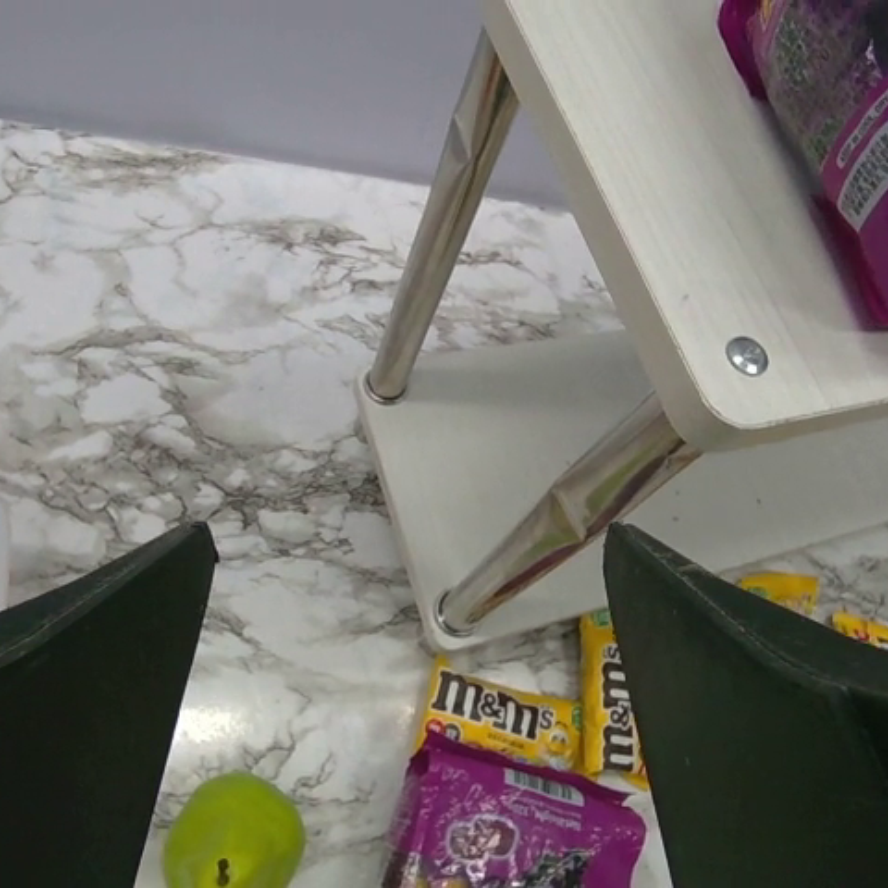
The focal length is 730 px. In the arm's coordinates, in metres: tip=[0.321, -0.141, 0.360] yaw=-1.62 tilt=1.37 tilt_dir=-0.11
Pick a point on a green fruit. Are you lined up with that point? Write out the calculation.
Green fruit: at (235, 837)
Spot straight below the gripper: (277, 738)
Gap right in the image ≈ -0.020 m
Gap up in the image ≈ -0.054 m
Image right, in the arm's axes = (cos(yaw), sin(yaw)) = (cos(-1.62), sin(-1.62)) = (-0.049, -0.999)
Image up, in the arm's axes = (-sin(yaw), cos(yaw)) = (0.999, -0.049)
Move = gap right · image right + gap up · image up = -0.020 · (-0.049, -0.999) + (-0.054) · (0.999, -0.049) = (-0.053, 0.023) m
New position = tip + move = (0.321, -0.141) + (-0.053, 0.023) = (0.268, -0.118) m
Length of the move = √((-0.053)² + 0.023²) = 0.058 m
Lined up (within 0.02 m)? 0.058 ≥ 0.02, so no
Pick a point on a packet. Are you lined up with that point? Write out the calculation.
Packet: at (524, 726)
Spot straight below the gripper: (277, 738)
Gap right in the image ≈ 0.153 m
Gap up in the image ≈ 0.010 m
Image right, in the arm's axes = (cos(yaw), sin(yaw)) = (cos(-1.62), sin(-1.62)) = (-0.049, -0.999)
Image up, in the arm's axes = (-sin(yaw), cos(yaw)) = (0.999, -0.049)
Move = gap right · image right + gap up · image up = 0.153 · (-0.049, -0.999) + 0.010 · (0.999, -0.049) = (0.002, -0.153) m
New position = tip + move = (0.321, -0.141) + (0.002, -0.153) = (0.323, -0.294) m
Length of the move = √(0.002² + (-0.153)²) = 0.153 m
Lined up (within 0.02 m)? 0.153 ≥ 0.02, so no
